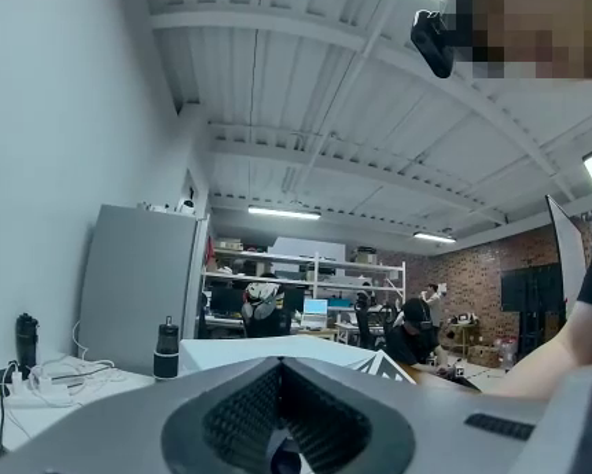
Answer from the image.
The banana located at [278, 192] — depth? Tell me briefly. This photo doesn't show any banana.
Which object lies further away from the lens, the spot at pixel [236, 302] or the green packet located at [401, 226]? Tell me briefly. I can't spot any green packet.
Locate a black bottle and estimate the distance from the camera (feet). [166, 351], 1.9 ft
